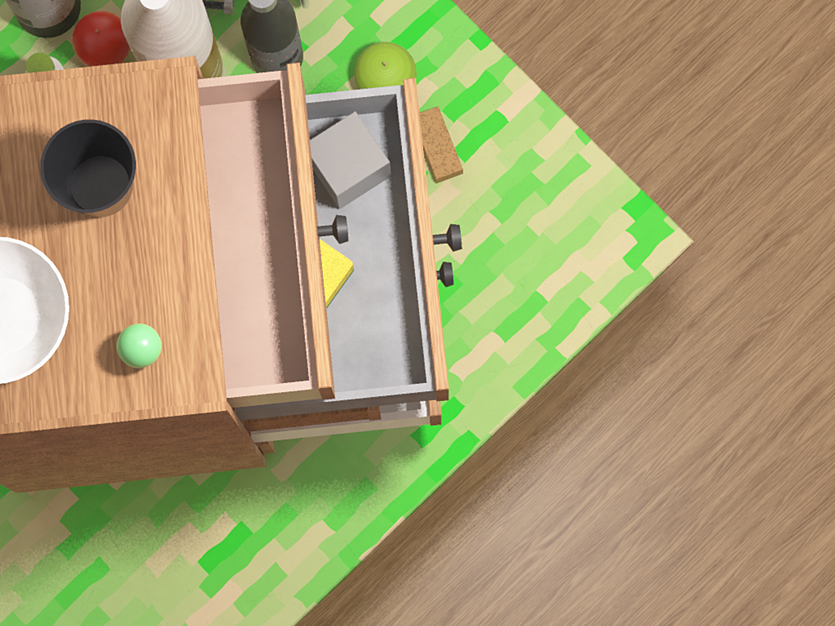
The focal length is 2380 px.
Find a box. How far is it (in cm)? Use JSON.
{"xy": [439, 146], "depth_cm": 264.2}
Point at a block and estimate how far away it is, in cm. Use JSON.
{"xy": [348, 160], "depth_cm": 230.1}
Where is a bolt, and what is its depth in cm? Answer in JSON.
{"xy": [220, 5], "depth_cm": 268.3}
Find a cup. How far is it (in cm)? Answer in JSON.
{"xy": [89, 168], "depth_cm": 217.1}
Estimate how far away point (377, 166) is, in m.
2.30
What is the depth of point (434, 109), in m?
2.65
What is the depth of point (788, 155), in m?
3.41
